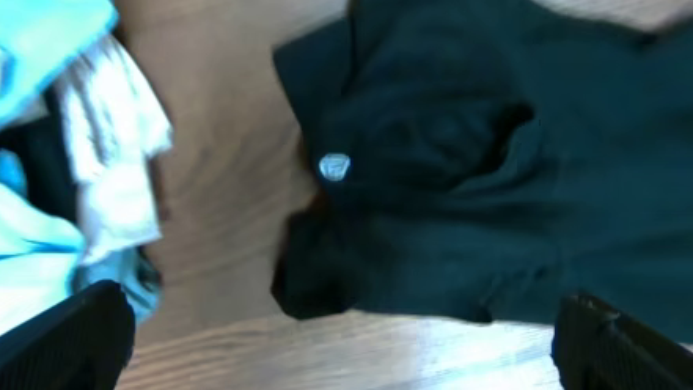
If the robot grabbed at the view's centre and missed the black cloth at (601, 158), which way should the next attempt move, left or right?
right
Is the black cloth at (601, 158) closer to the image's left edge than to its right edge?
no
